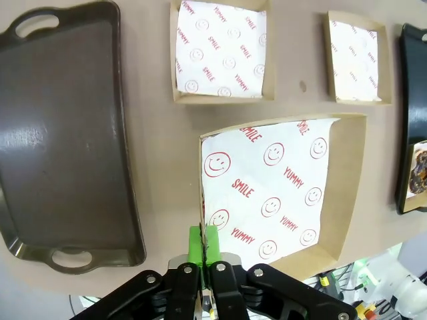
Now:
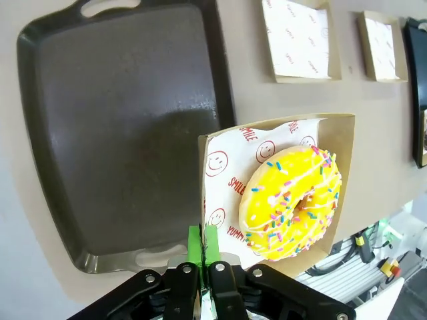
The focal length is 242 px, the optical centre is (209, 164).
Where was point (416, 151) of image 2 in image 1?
[398, 193]
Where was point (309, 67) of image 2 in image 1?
[236, 83]
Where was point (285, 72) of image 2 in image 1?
[202, 89]
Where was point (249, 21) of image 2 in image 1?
[165, 31]
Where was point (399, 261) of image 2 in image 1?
[379, 304]
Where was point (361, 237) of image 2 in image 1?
[326, 278]
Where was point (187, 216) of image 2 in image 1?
[91, 227]
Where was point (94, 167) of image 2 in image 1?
[20, 170]
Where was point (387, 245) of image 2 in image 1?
[362, 288]
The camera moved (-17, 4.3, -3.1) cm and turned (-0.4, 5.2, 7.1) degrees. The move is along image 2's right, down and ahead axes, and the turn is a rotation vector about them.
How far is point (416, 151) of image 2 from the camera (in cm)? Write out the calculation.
Same point in image 1: (398, 193)
Lens distortion: too large to triangulate
Estimated depth ≈ 45.1 cm
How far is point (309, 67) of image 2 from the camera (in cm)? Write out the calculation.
Same point in image 1: (236, 83)
Lens distortion: too large to triangulate
Estimated depth ≈ 35.2 cm
